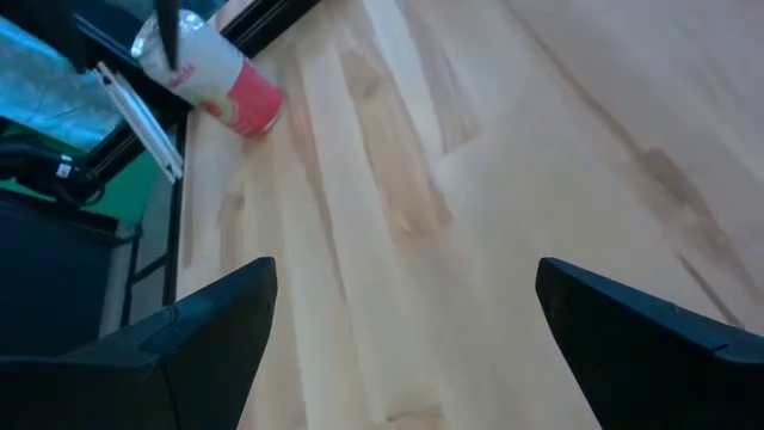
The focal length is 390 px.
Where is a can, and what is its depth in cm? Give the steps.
Location: (216, 81)
Opposite edges: (189, 102), (229, 42)
Size in the image = sqrt((229 - 189)^2 + (102 - 42)^2) = 72 px
True size: about 6.3 cm
Distance = focal length * true size / size in the image = 390 * 6.3 / 72 = 34.1 cm
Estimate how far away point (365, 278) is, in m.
0.26
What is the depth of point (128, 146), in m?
0.56
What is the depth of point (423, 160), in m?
0.27
